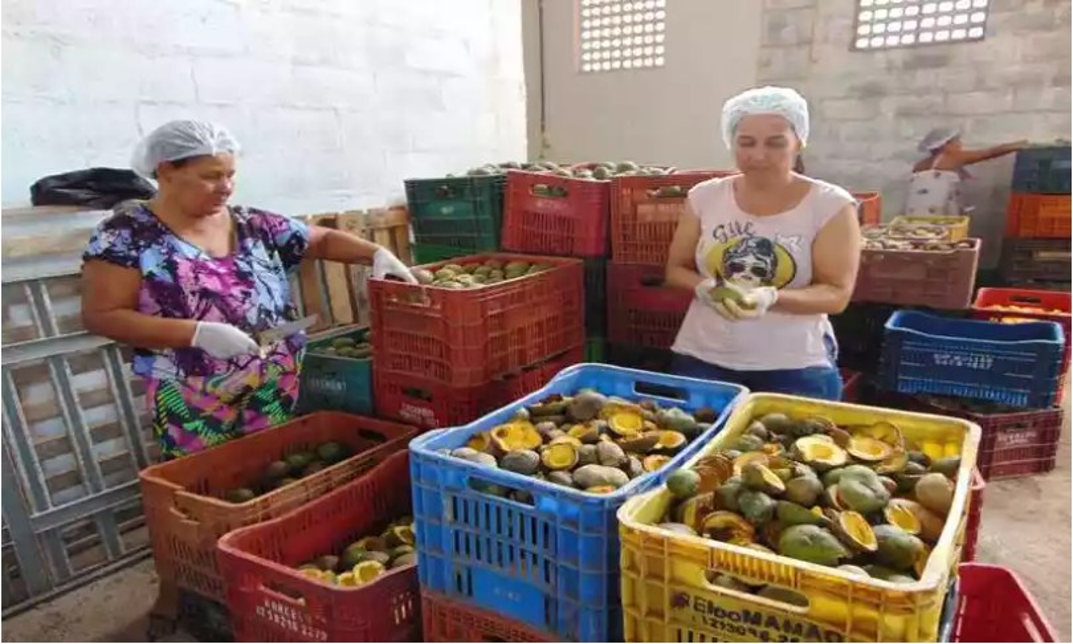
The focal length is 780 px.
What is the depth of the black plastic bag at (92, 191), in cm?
240.6
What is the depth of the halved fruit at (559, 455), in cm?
137.7
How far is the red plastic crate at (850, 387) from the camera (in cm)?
311.5
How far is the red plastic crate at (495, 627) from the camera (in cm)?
136.9
